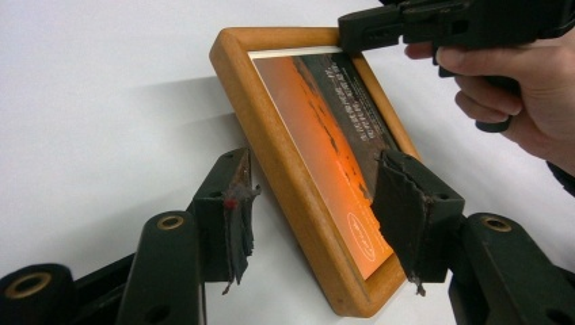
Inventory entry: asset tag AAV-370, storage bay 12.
<question>Give me the depth of the spot at (90, 220). Answer in a sentence.</question>
<answer>Relative to the camera, the spot at (90, 220) sits at a depth of 137 mm.</answer>
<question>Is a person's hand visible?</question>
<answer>Yes, at the upper right.</answer>
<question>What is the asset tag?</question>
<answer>AAV-370</answer>
<question>How far does the round white emblem near (366, 237) lie from the point of view of this shot? Answer in a sentence.</question>
<answer>The round white emblem near (366, 237) has a depth from the camera of 166 mm.</answer>
<question>For the log: distance between the spot at (168, 214) and the round white emblem near (366, 237)? Answer in a sentence.</question>
<answer>The spot at (168, 214) and the round white emblem near (366, 237) sit about 123 mm from each other.</answer>
<question>Which one is less deep in the scene, the spot at (376, 297) or the spot at (307, 106)? Answer in a sentence.</question>
<answer>Of the spot at (376, 297) and the spot at (307, 106), the camera is closer to the spot at (376, 297).</answer>
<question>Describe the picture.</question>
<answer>A wood-framed orange and dark print on a white surface is between black gripper jaws, while a hand holds another black device against its top edge.</answer>
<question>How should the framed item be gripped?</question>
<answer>Gently, by its wooden edges.</answer>
